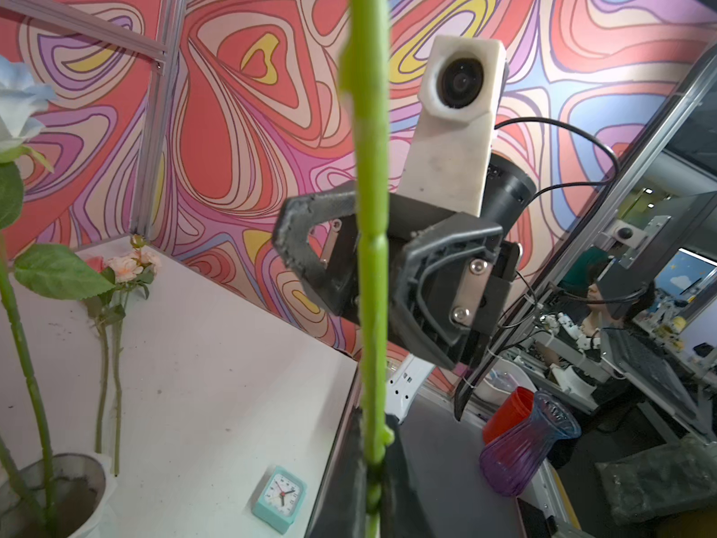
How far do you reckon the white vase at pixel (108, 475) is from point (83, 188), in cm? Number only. 71.8
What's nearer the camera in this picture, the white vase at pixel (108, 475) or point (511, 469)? white vase at pixel (108, 475)
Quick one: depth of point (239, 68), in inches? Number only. 27.4
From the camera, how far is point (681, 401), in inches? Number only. 19.9
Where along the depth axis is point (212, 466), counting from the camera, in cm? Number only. 48.9
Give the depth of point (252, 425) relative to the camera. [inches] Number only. 22.4
